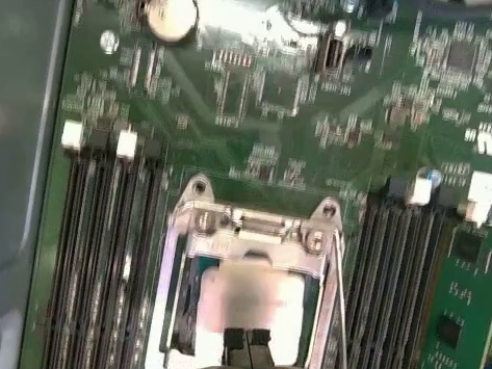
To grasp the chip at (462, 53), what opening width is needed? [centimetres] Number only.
1.1

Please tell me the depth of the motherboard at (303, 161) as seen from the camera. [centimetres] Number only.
17.4

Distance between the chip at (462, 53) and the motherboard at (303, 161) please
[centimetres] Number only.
8.2

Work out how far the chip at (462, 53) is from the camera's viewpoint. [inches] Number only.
6.8

